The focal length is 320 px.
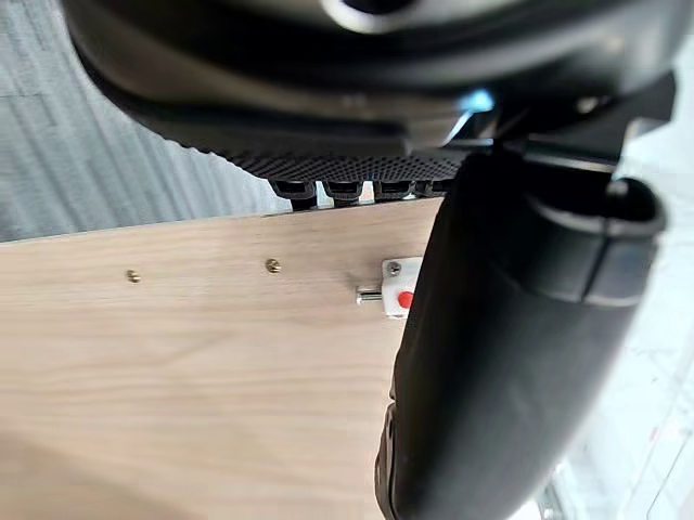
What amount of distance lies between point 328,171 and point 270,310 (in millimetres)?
162

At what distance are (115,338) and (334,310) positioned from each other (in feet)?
0.58

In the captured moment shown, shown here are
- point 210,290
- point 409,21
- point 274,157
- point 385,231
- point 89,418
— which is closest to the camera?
point 409,21

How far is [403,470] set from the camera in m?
0.07

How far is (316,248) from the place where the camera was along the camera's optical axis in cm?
20.0

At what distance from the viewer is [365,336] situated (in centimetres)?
21.5

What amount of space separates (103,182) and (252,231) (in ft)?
3.00

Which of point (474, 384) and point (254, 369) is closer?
point (474, 384)

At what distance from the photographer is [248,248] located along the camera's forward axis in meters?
0.21

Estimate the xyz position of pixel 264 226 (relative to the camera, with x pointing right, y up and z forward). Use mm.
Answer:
(-60, 30, 201)

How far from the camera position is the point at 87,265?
0.758 feet

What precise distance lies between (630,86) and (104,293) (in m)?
0.30

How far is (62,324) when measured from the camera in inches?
9.91

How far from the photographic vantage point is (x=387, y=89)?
43 millimetres

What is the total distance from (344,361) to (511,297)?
0.626 feet

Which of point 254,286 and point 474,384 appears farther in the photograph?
point 254,286

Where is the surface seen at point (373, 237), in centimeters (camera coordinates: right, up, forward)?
(0.8, 2.3, 19.1)

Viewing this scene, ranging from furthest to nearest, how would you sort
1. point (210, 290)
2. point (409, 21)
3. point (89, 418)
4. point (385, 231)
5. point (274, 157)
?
point (89, 418), point (210, 290), point (385, 231), point (274, 157), point (409, 21)

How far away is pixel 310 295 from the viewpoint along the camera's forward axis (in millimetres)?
211

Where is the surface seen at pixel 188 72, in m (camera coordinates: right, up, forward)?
(-0.023, 0.027, 0.043)

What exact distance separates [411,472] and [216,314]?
0.20m

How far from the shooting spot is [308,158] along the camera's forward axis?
0.06 meters
